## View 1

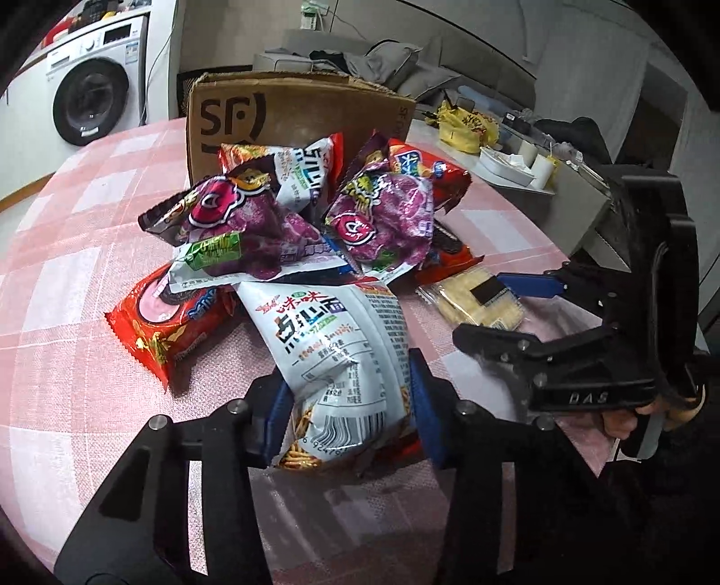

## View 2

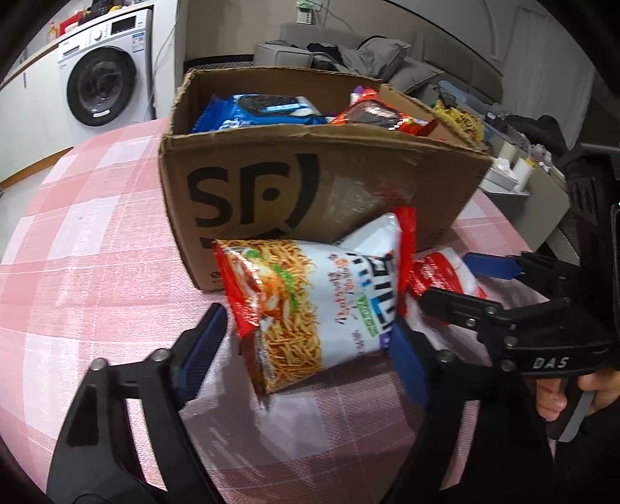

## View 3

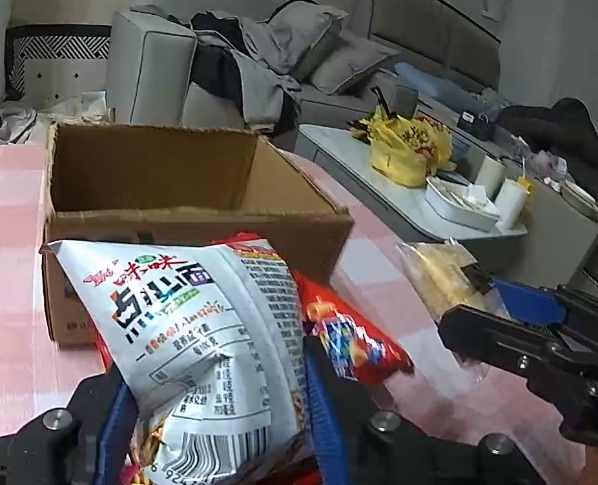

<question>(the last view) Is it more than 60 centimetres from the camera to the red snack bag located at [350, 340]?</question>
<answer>no</answer>
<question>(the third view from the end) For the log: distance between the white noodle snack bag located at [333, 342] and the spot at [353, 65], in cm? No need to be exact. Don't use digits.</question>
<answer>two hundred twenty-five centimetres</answer>
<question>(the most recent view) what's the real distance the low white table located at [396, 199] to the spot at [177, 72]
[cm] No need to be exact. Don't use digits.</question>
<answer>ninety-six centimetres</answer>
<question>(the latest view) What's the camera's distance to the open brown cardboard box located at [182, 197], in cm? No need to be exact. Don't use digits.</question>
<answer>forty-eight centimetres</answer>
